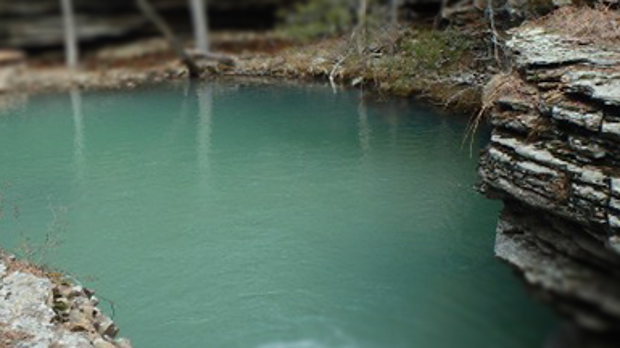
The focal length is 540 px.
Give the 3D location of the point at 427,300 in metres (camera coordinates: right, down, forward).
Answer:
(1.16, 1.26, 5.56)

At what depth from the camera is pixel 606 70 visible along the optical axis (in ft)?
21.9

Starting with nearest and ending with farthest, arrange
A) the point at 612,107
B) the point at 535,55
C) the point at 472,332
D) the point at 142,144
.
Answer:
1. the point at 472,332
2. the point at 612,107
3. the point at 535,55
4. the point at 142,144

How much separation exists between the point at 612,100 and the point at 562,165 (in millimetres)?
832

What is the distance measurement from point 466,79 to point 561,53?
1.40 metres

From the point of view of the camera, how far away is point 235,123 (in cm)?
1020

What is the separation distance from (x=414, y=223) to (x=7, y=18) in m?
19.5

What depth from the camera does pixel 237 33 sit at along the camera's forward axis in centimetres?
1973

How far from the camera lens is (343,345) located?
480cm

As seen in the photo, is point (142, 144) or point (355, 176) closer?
point (355, 176)

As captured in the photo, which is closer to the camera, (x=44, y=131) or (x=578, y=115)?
(x=578, y=115)

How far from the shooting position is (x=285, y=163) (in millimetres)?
9113

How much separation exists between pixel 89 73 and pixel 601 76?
15.4m

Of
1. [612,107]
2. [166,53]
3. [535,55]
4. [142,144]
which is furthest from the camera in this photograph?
[166,53]

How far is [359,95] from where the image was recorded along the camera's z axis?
9.36m

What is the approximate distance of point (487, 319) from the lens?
508 centimetres

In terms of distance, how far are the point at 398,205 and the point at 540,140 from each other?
2003 millimetres

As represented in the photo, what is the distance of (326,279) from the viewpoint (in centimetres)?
616

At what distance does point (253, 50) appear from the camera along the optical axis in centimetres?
1330

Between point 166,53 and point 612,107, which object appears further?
point 166,53

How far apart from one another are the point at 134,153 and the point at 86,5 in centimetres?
1289

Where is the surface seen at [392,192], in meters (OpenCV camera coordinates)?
(1.16, 0.26, 7.94)

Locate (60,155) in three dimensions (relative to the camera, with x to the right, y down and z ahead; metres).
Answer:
(-4.78, -0.36, 9.98)
